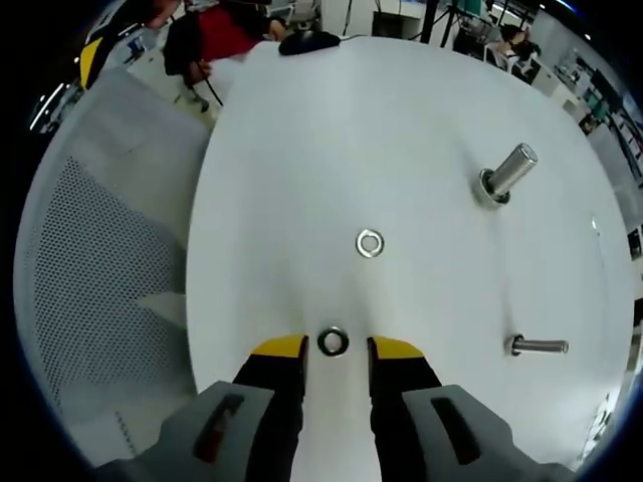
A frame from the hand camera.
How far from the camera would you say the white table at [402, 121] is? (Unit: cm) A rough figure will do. Approximately 17 cm.
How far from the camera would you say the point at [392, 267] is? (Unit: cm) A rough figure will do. Approximately 13 cm.
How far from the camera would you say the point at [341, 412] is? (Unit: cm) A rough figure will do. Approximately 10 cm.
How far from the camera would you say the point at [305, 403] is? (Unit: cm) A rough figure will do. Approximately 11 cm.
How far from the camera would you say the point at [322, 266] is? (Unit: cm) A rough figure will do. Approximately 13 cm.
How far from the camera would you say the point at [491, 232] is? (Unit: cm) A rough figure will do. Approximately 14 cm.
